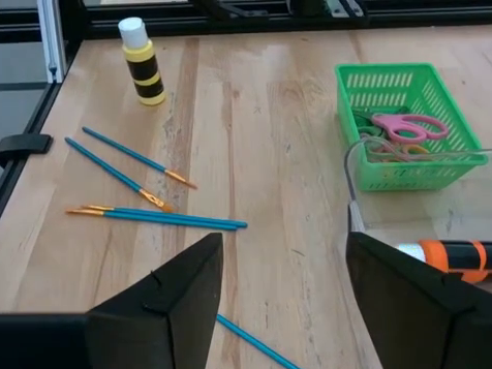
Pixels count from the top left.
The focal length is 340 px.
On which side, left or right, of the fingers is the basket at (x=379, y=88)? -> Right
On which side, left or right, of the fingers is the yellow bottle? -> Left
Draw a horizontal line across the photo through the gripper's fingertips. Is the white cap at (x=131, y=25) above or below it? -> Above
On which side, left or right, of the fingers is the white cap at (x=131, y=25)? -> Left
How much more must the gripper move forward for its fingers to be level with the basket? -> Around 317 millimeters
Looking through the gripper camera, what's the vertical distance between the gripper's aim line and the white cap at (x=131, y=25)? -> 93 millimeters up
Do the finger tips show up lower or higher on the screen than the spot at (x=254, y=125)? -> Lower
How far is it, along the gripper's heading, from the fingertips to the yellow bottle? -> Around 302 millimeters
